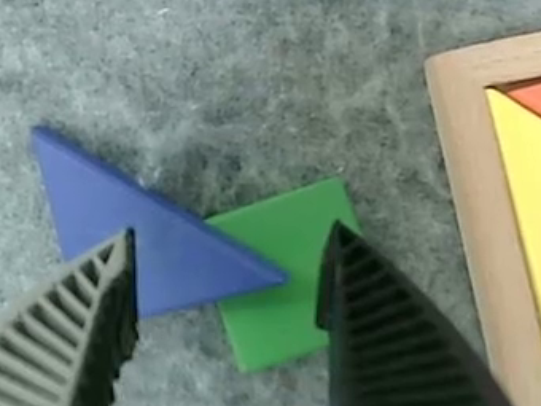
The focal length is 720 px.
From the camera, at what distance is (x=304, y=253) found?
16.3cm

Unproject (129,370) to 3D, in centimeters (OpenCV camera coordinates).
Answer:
(-3.3, 3.9, 17.1)

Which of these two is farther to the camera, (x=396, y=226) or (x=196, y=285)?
(x=396, y=226)

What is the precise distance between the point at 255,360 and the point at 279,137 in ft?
0.172

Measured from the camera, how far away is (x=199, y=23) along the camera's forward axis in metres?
0.173

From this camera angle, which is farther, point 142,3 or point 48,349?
point 142,3

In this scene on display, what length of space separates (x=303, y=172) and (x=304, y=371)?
0.047 m

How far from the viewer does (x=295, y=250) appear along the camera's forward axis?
16.3 cm

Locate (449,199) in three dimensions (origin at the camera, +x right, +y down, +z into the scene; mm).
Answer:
(43, -1, 178)

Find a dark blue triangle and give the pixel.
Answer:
(136, 228)

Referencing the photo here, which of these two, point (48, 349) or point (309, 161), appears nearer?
point (48, 349)

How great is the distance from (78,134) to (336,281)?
83 mm

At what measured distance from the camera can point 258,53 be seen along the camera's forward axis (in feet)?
0.572

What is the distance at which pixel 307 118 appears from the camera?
175 mm

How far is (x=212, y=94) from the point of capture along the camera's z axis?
0.173 meters

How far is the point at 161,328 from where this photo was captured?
0.563 ft

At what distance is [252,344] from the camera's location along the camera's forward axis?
16.3cm

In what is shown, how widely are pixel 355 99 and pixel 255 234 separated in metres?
0.042
